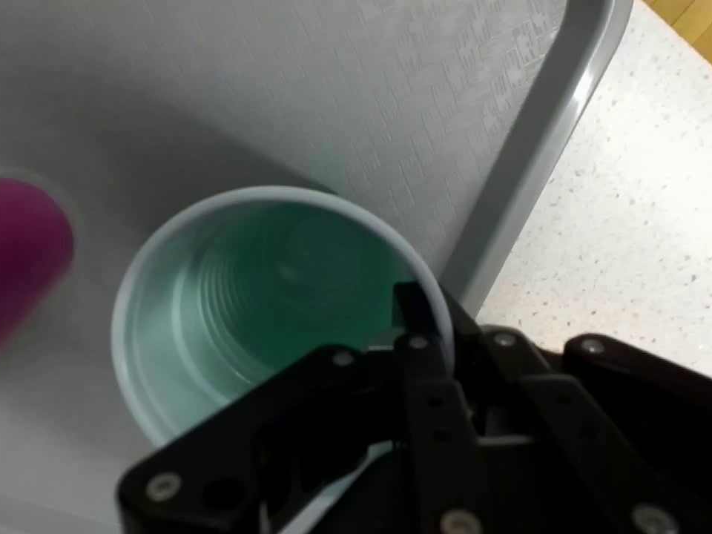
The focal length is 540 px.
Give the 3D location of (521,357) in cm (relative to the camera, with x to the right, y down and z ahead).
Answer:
(3.7, 2.0, 12.4)

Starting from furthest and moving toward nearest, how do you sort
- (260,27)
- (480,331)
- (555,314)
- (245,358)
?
(555,314) > (260,27) > (245,358) > (480,331)

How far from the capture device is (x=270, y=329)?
22.6 cm

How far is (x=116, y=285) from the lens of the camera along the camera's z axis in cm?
26.5

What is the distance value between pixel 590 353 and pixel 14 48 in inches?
9.88

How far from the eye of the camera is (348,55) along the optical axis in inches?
9.26

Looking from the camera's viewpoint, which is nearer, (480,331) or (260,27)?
(480,331)

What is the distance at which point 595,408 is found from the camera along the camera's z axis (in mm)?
97

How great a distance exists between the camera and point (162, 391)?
162mm

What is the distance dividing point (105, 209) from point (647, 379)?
231 mm

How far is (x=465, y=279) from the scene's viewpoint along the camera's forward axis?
0.271 meters

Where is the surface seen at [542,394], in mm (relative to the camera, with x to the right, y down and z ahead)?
(34, 23, 101)

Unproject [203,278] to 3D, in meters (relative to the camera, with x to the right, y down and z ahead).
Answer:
(-0.054, 0.004, 0.189)

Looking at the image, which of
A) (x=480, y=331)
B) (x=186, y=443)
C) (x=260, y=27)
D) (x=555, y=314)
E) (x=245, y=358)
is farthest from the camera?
(x=555, y=314)

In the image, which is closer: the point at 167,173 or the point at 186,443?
the point at 186,443

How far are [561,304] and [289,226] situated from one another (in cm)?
14.6

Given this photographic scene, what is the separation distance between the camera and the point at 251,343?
21.3 cm

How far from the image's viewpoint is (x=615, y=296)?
28.3cm

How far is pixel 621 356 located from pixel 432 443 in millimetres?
58

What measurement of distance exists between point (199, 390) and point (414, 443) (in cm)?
10.9

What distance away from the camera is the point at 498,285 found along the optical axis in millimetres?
277

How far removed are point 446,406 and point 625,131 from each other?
0.686 ft

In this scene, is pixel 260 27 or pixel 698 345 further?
pixel 698 345
